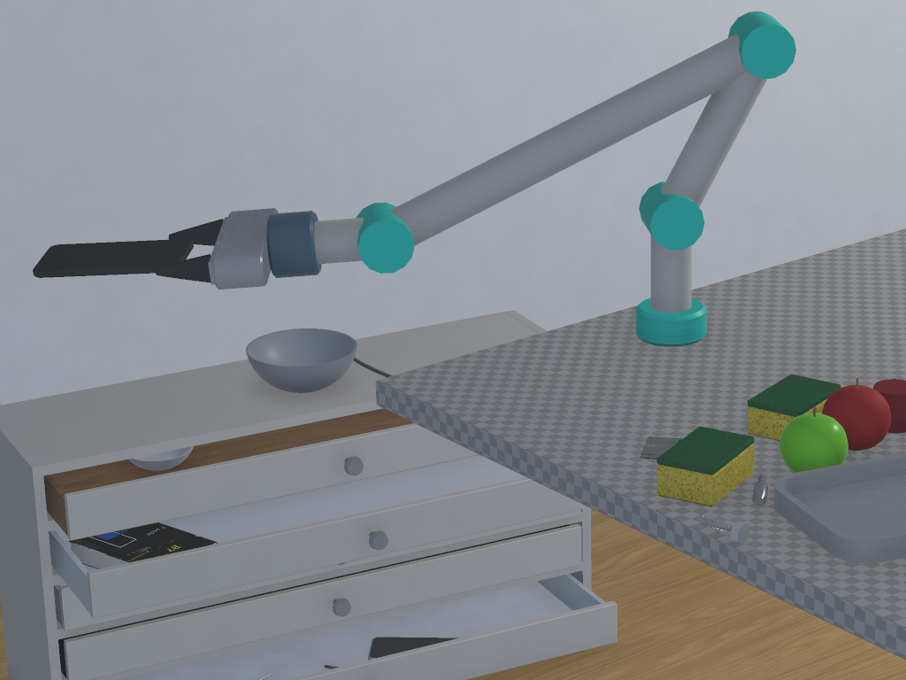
What's the depth to the sponge located at <705, 466>? approximately 2.32 m
what depth is the point at <833, 632> at approximately 3.87 m
depth of the bolt located at <735, 529> approximately 2.24 m
I want to know how far the sponge located at <705, 466> is from the plug located at <760, 491>. approximately 0.06 m
Give the depth of the plug located at <760, 491> relative to the camera. approximately 2.32 m
I want to know how far the bolt located at <735, 529> is from the phone located at <111, 258>. approximately 0.78 m
Please compute the straight-line distance between the point at <764, 431> and the point at <880, 422>. approximately 0.12 m
Could you estimate how far the point at <876, 529> is from the camera? approximately 2.26 m
